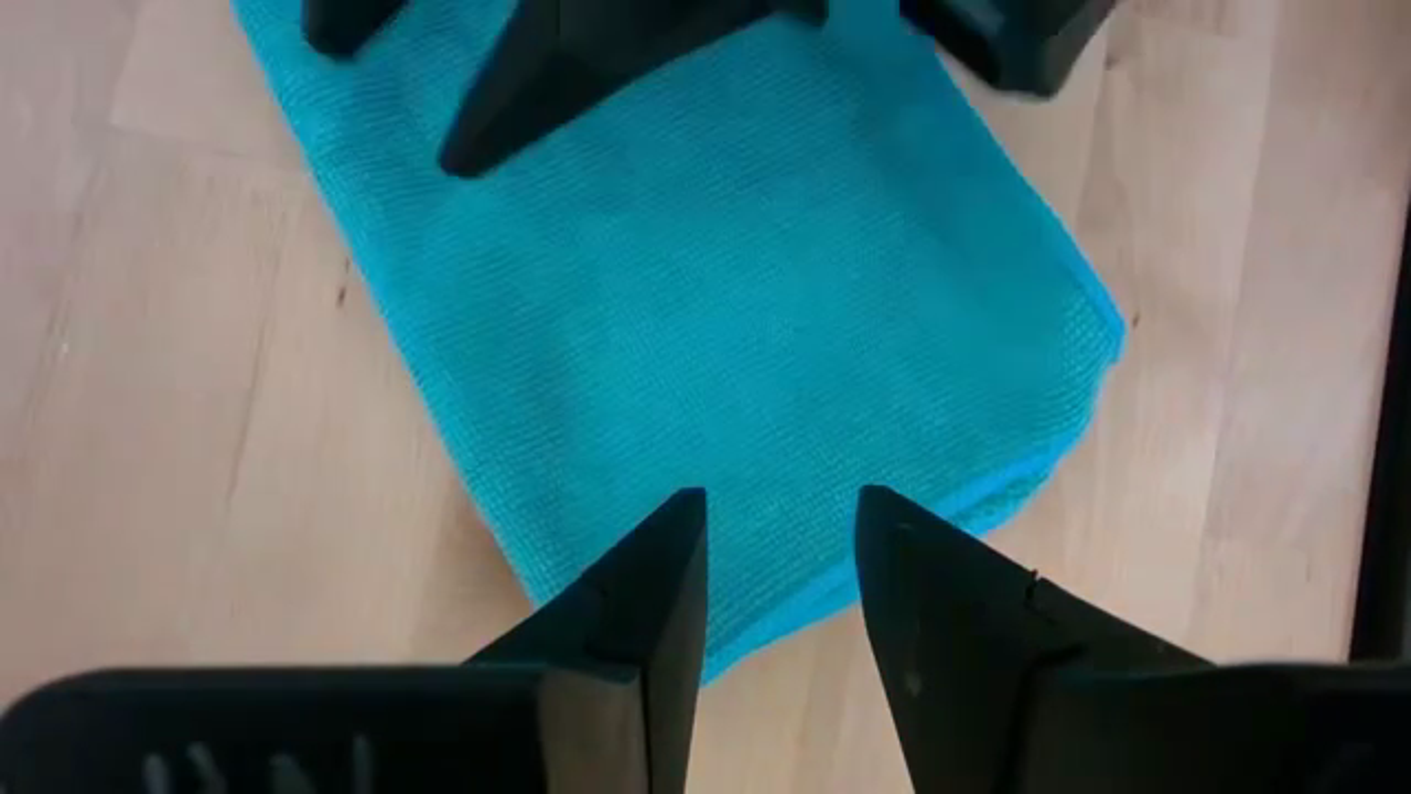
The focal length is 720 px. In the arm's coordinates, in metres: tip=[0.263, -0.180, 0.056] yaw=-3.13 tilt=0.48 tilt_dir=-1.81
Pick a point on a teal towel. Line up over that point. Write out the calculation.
Teal towel: pixel (757, 298)
Spot straight below the gripper: (724, 514)
Offset right in the image: about 0.008 m
Offset up in the image: about 0.052 m
Image right, in the arm's axes = (cos(yaw), sin(yaw)) = (cos(-3.13), sin(-3.13)) = (-1.000, -0.012)
Image up, in the arm's axes = (-sin(yaw), cos(yaw)) = (0.012, -1.000)
Move = offset right * image right + offset up * image up = 0.008 * (-1.000, -0.012) + 0.052 * (0.012, -1.000) = (-0.007, -0.052) m
Target = tip + move = (0.263, -0.180) + (-0.007, -0.052) = (0.256, -0.232) m
Distance to move = sqrt((-0.007)^2 + (-0.052)^2) = 0.052 m
Already lined up (within 0.02 m)? 0.052 >= 0.02, so no
